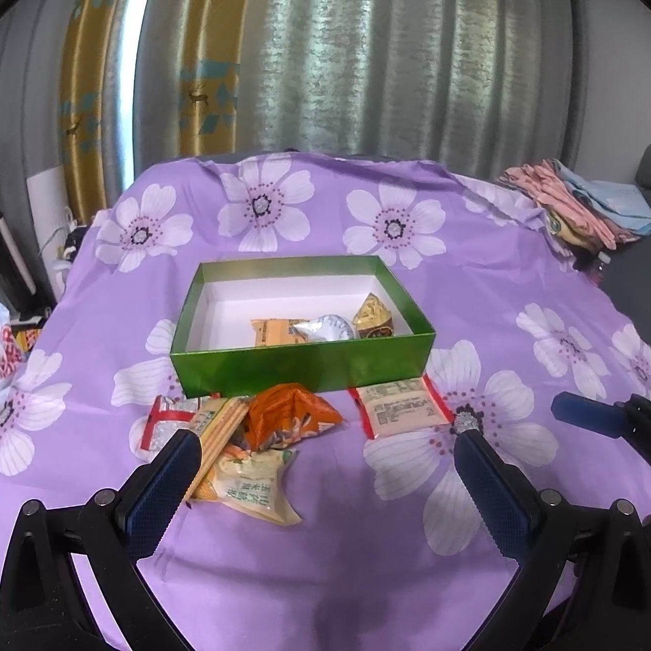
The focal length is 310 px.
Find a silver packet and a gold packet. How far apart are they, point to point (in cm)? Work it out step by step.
Silver packet: pixel (328, 328), depth ~ 33.8 cm
Gold packet: pixel (374, 318), depth ~ 36.4 cm
Gap across the image ~ 5.6 cm
Depth gap = 36.4 - 33.8 = 2.6 cm
Distance = sqrt(gap across the image**2 + depth gap**2) = sqrt(5.6**2 + 2.6**2) = 6.2 cm
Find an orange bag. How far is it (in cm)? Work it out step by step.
Pixel: (292, 415)
Opposite edges: (243, 430), (325, 399)
Size in pixels = sqrt((325 - 243)**2 + (430 - 399)**2) = 88 px
Actual size ~ 7.6 cm
Depth = focal length * actual size / size in pixels = 310 * 7.6 / 88 = 26.8 cm
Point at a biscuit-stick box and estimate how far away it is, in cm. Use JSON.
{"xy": [221, 430], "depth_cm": 23.3}
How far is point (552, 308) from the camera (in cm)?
54.9
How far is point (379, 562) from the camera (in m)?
0.188
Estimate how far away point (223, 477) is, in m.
0.213
